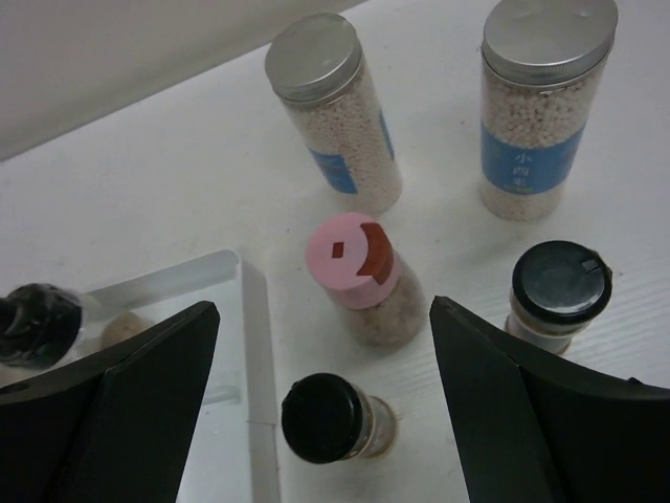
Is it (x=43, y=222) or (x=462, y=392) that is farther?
(x=43, y=222)

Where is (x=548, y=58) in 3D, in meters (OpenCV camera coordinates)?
(0.096, -0.089, 0.184)

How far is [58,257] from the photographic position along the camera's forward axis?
0.453m

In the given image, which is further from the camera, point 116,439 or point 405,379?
point 405,379

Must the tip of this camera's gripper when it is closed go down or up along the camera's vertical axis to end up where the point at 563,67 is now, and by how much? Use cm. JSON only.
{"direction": "up", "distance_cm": 10.4}

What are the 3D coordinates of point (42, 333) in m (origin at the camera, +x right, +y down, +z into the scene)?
(-0.191, 0.051, 0.264)

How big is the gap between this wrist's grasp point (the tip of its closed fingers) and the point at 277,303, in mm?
202

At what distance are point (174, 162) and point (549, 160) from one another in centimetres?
37.9

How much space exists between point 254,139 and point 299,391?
307 mm

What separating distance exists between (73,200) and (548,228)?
506 millimetres

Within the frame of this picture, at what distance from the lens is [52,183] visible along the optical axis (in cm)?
51.3

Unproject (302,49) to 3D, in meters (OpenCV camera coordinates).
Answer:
(-0.020, -0.118, 0.235)

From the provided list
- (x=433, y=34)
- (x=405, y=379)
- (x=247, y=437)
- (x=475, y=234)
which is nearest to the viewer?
(x=247, y=437)

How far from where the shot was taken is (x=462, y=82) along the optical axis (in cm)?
38.2

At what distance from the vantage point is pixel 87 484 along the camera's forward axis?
74 millimetres

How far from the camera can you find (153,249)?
41.3 cm

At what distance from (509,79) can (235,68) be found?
1.275ft

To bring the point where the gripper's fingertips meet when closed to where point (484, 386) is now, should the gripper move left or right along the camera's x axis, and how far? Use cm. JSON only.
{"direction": "right", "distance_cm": 3.9}

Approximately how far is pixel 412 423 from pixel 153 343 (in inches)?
8.62

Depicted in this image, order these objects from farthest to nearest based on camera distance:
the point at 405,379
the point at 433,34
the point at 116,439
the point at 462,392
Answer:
the point at 433,34
the point at 405,379
the point at 462,392
the point at 116,439

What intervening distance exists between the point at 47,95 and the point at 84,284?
29.2 centimetres

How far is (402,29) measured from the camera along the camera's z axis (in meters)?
0.436

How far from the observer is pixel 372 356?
0.303 meters

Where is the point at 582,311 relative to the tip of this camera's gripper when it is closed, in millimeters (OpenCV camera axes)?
(112, 5, 28)

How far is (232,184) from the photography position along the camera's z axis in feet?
1.366

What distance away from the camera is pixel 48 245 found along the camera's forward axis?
0.466 m

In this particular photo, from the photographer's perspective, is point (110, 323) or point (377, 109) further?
point (110, 323)
